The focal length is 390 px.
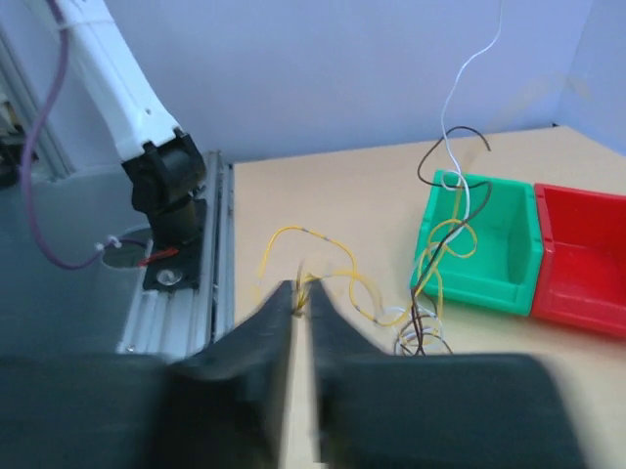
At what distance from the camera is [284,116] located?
2.451ft

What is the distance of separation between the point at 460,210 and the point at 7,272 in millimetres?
608

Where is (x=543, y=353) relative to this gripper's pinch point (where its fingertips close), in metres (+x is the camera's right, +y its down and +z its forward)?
(0.229, 0.095, 0.226)

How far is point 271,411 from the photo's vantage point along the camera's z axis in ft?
0.194

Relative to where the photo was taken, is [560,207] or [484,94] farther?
[484,94]

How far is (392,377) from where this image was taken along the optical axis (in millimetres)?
33

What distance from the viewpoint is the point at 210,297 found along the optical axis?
45.7 centimetres

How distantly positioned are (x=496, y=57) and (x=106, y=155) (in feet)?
2.563

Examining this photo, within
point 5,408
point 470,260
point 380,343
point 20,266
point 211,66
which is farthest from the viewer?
point 211,66

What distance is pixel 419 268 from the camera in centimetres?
41.1

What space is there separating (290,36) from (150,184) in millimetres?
394

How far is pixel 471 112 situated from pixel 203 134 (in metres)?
0.552

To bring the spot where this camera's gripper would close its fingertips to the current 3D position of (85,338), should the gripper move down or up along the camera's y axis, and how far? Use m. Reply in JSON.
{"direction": "down", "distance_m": 0.091}

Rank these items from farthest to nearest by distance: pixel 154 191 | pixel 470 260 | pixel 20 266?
pixel 20 266, pixel 470 260, pixel 154 191

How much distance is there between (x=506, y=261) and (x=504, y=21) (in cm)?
50.3

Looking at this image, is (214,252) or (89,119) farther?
(89,119)

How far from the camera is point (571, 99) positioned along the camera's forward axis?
793 mm

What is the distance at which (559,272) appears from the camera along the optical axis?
0.456 metres

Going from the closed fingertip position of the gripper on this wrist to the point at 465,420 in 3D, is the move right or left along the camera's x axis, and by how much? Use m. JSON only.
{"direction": "right", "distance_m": 0.017}

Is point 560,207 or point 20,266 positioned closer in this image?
point 560,207

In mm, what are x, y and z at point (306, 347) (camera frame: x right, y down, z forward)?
(-2, 23, 82)

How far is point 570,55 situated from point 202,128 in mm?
747

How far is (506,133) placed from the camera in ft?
2.606

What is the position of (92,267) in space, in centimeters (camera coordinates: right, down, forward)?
(-29.4, 3.9, 50.6)

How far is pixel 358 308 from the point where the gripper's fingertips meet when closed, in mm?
296

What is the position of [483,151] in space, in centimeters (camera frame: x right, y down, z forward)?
(32.0, -16.2, 72.9)

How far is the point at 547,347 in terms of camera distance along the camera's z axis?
14.99 inches
